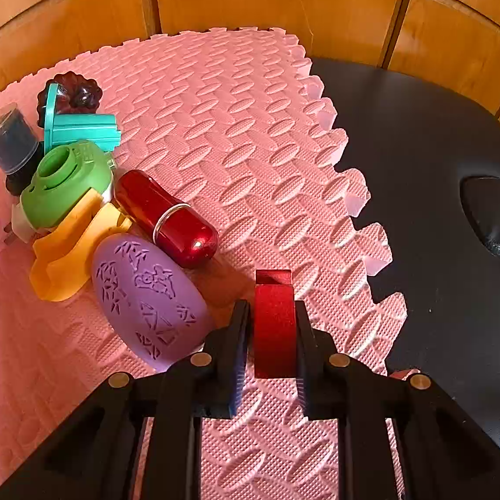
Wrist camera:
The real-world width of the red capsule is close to 0.02 meters.
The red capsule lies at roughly 0.12 meters from the camera.
